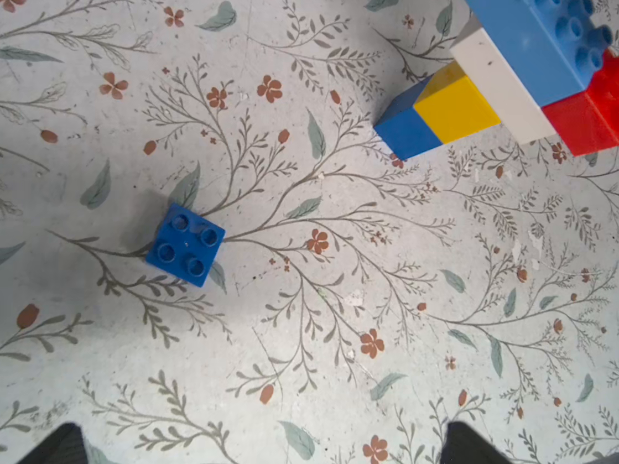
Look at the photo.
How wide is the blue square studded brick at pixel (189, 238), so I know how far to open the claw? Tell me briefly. It's about 1.2 inches across.
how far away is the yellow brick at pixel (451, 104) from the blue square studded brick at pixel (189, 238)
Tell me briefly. Around 6.3 inches, point to point.
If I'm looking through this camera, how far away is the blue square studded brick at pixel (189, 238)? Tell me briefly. 7.5 inches.
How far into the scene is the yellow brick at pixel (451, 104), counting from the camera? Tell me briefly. The depth is 8.2 inches.
